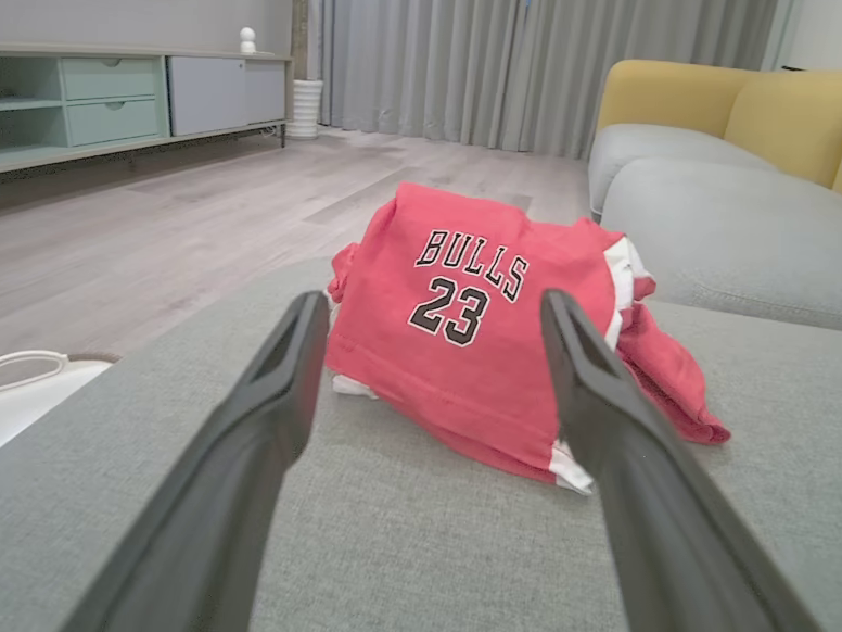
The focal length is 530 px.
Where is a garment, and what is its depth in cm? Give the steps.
Position in the image: (447, 275)
Opposite edges: (500, 468), (563, 226)
Apparent span = √((563 − 500)² + (468 − 226)²) = 250 px
Physical span ≈ 14.1 cm
Depth = focal length × physical span / apparent span = 530 × 14.1 / 250 = 29.9 cm
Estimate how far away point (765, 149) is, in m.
1.973
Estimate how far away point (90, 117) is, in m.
1.770
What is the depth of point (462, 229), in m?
0.302
